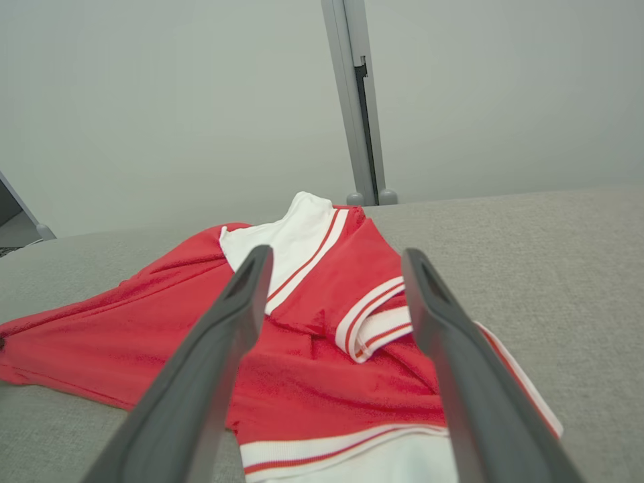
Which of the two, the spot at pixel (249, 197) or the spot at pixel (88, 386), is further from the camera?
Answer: spot at pixel (249, 197)
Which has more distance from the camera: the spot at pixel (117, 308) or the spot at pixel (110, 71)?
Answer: spot at pixel (110, 71)
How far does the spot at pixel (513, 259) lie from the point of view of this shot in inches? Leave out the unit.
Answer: 10.4
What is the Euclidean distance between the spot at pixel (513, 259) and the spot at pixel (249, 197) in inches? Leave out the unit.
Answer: 24.2
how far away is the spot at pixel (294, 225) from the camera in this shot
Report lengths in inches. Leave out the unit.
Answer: 13.4
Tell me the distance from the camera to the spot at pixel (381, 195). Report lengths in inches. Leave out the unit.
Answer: 27.0
